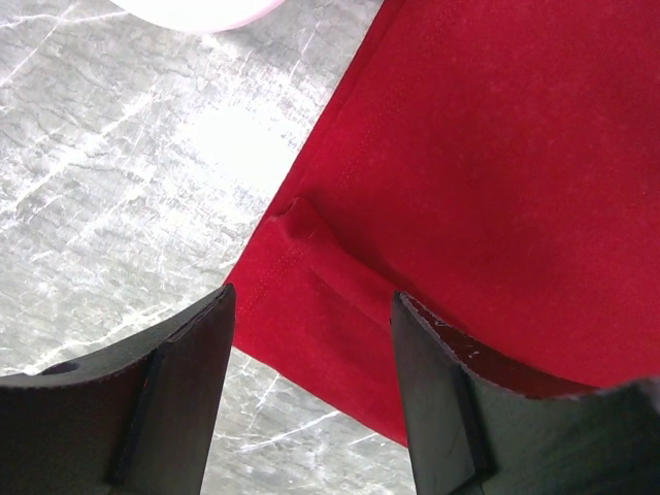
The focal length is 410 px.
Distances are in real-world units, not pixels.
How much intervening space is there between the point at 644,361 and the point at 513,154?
0.148m

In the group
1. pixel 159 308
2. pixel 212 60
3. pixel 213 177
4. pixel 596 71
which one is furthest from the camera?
pixel 159 308

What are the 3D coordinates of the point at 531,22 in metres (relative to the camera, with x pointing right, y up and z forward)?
(0.088, 0.099, 0.174)

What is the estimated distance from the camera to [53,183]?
0.243 metres

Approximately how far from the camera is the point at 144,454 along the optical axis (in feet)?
0.258

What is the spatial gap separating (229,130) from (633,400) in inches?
8.24

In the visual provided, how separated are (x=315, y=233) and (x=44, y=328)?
0.760 ft

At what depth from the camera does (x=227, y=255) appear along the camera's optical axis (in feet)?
0.804

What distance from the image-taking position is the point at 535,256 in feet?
0.706

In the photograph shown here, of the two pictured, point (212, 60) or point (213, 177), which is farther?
point (213, 177)

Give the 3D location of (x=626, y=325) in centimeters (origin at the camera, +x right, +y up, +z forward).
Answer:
(16.6, -4.2, 22.3)

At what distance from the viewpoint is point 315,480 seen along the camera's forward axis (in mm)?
317

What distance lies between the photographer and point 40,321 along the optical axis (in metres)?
0.292

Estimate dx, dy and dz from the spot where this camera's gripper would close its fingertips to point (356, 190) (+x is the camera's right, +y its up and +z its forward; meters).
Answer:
(0.021, 0.050, 0.066)

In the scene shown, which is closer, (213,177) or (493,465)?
(493,465)

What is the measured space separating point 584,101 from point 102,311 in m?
0.311

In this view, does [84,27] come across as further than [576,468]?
Yes

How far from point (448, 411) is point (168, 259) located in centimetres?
21.4

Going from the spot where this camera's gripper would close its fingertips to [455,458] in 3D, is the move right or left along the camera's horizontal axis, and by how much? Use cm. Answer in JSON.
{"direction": "right", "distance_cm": 3.0}

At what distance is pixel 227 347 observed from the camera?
141 mm

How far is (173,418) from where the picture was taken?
0.304 feet

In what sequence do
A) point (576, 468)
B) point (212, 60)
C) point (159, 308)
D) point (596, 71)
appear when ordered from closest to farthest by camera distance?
1. point (576, 468)
2. point (596, 71)
3. point (212, 60)
4. point (159, 308)

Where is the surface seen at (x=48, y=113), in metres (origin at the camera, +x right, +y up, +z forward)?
(-0.158, 0.077, 0.225)

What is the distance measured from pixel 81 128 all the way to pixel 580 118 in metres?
0.259

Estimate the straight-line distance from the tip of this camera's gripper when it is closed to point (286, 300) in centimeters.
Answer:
10.1

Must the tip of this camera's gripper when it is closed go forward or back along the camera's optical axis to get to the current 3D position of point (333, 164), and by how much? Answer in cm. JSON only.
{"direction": "forward", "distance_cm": 6.2}

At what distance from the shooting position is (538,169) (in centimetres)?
19.7
